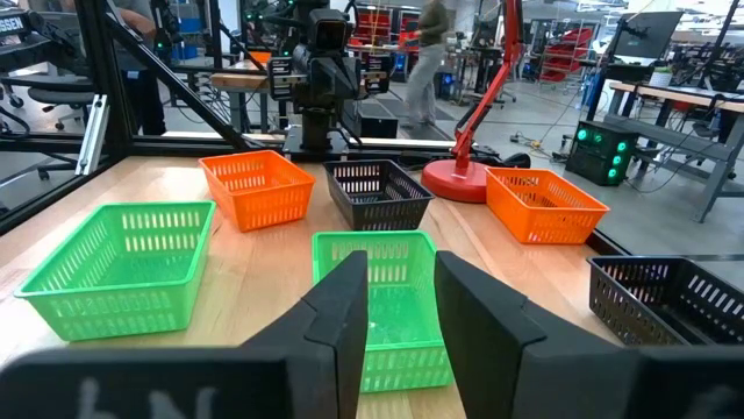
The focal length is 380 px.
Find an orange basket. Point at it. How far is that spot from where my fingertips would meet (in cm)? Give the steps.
Where the fingertips would meet: at (408, 273), depth ≈ 10.9 cm
Orange basket: at (549, 213), depth ≈ 46.4 cm
Ahead = object depth - fingertip depth = 46.4 - 10.9 = 35.5 cm
Right of the fingertips ≈ 21.0 cm
Down from the fingertips ≈ -1.4 cm
Distance = sqrt(ahead^2 + right^2 + down^2) = sqrt(35.5^2 + 21.0^2 + (-1.4)^2) = 41.3 cm
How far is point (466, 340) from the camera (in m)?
0.08
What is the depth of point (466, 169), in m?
0.66
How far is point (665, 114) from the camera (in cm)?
279.5
